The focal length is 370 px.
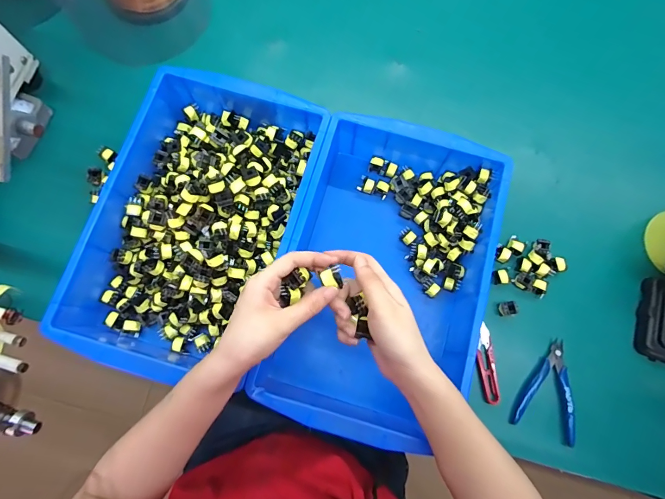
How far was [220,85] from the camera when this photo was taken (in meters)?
0.47

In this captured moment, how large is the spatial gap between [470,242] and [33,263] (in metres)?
0.63

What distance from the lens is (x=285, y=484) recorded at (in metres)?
0.40

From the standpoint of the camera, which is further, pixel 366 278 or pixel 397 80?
pixel 397 80

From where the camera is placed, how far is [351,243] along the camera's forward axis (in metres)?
0.52

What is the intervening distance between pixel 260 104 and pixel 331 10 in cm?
29.6

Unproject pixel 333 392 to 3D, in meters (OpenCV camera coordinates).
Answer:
(0.001, 0.180, 0.471)

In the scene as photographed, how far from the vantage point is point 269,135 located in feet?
1.62

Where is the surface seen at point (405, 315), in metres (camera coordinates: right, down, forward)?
(0.066, 0.058, 0.332)

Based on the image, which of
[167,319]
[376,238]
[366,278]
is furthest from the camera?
[376,238]

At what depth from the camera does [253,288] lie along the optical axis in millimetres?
334

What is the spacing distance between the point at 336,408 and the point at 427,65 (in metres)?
0.62

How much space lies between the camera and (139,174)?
475mm

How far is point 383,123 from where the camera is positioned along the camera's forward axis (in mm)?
462

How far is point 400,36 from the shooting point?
0.70 m

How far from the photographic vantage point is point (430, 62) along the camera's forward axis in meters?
0.71

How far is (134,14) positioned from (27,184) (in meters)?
0.31

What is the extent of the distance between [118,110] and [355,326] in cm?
55.3

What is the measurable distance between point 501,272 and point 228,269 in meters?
0.35

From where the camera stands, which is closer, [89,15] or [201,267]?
[201,267]

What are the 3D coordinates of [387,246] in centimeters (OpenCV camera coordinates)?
(7.6, -0.5, 51.6)

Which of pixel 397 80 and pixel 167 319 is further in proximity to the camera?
pixel 397 80

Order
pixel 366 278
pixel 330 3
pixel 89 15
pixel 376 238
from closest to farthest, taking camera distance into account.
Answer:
pixel 366 278 < pixel 376 238 < pixel 89 15 < pixel 330 3
